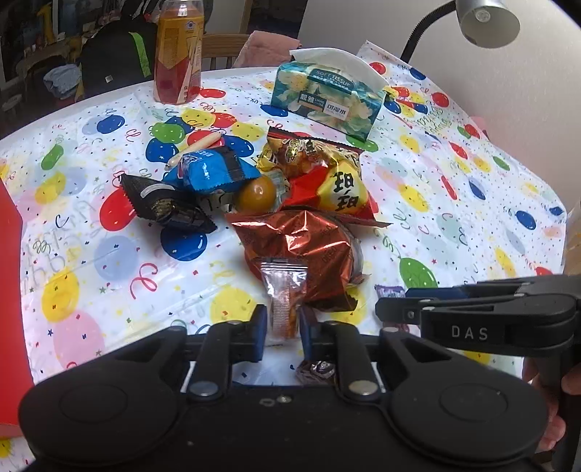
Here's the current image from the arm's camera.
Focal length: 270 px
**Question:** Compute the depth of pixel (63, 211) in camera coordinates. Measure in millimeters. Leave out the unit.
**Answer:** 193

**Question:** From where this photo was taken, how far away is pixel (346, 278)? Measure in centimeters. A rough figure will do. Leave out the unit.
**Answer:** 16

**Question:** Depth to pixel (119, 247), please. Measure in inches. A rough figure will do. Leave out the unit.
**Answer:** 7

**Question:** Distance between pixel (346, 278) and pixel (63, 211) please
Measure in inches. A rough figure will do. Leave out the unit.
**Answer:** 10

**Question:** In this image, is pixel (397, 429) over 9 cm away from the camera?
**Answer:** Nope

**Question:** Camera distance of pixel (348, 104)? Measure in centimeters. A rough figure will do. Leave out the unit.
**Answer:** 33

